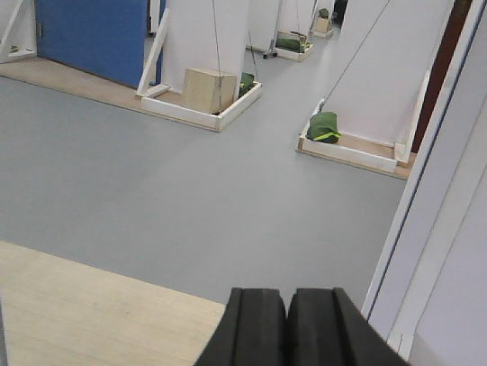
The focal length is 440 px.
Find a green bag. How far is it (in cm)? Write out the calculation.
Location: (322, 130)
Endpoints: (309, 127), (337, 127)
Apparent size = 337 − 309 = 28 px
True size ≈ 18.6 cm
Distance from the camera = focal length × true size / apparent size = 440 × 18.6 / 28 = 292.3 cm
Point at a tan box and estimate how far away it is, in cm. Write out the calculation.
Location: (202, 92)
Endpoints: (206, 112), (212, 70)
Apparent size = √((212 − 206)² + (112 − 70)²) = 42 px
True size ≈ 27.0 cm
Distance from the camera = focal length × true size / apparent size = 440 × 27.0 / 42 = 282.9 cm
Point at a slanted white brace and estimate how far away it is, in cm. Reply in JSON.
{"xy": [145, 90], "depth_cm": 314.8}
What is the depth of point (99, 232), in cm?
169.4
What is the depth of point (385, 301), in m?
0.60
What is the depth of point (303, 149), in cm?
288.5
